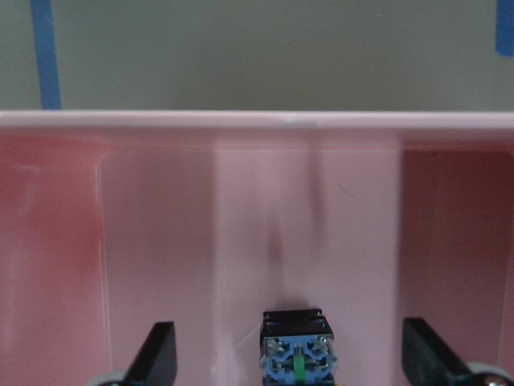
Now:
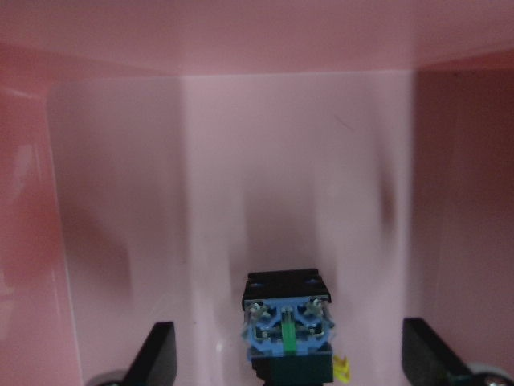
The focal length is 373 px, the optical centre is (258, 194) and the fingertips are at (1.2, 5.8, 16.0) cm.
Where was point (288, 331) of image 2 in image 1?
[299, 363]
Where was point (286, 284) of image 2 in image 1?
[296, 323]
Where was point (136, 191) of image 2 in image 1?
[172, 238]
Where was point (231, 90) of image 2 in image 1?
[255, 161]
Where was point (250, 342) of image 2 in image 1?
[267, 372]
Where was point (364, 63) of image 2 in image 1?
[362, 147]
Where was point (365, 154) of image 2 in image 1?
[361, 216]
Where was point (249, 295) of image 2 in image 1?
[267, 332]
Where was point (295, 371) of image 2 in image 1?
out of view
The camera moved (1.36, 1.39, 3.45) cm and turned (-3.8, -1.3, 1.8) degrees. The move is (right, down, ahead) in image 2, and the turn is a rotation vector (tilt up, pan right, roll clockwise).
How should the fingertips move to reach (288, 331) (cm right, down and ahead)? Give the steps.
Match in image 1: (299, 363)
Lens distortion: small
Without the rotation = (299, 363) rotated by (3.8, 1.3, -1.8) degrees = (311, 333)
Parallax in x = 311 − 288 = 23 px
Pixels from centre = 311 − 258 = 53 px
Depth = (focal length × move right − pixels from centre × move ahead) ÷ parallax = (373 × 1.36 − 53 × 3.45) ÷ 23 = (507.28 − 182.85) ÷ 23 = 324.43 ÷ 23 = 14.1 cm
Right of the camera = (x − centre x) × depth ÷ focal length = (288 − 258) × 14.1 ÷ 373 = 1.1 cm
Down from the camera = (y − centre y) × depth ÷ focal length = (331 − 194) × 14.1 ÷ 373 = 5.2 cm
From the fingertips = (right, down, depth) − fingertips = (1.1, 5.2, 14.1) − (1.2, 5.8, 16.0) = (-0.1, -0.6, -1.9) cm
Between the fingers? yes
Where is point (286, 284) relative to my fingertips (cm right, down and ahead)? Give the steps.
Match in image 1: (296, 323)
Lens distortion: small
Without the rotation = (296, 323) rotated by (3.8, 1.3, -1.8) degrees = (307, 295)
Parallax in x = 307 − 286 = 21 px
Pixels from centre = 307 − 258 = 49 px
Depth = (focal length × move right − pixels from centre × move ahead) ÷ parallax = (373 × 1.36 − 49 × 3.45) ÷ 21 = (507.28 − 169.05) ÷ 21 = 338.23 ÷ 21 = 16.1 cm
Right of the camera = (x − centre x) × depth ÷ focal length = (286 − 258) × 16.1 ÷ 373 = 1.2 cm
Down from the camera = (y − centre y) × depth ÷ focal length = (284 − 194) × 16.1 ÷ 373 = 3.9 cm
From the fingertips = (right, down, depth) − fingertips = (1.2, 3.9, 16.1) − (1.2, 5.8, 16.0) = (0.0, -1.9, 0.1) cm
Between the fingers? no
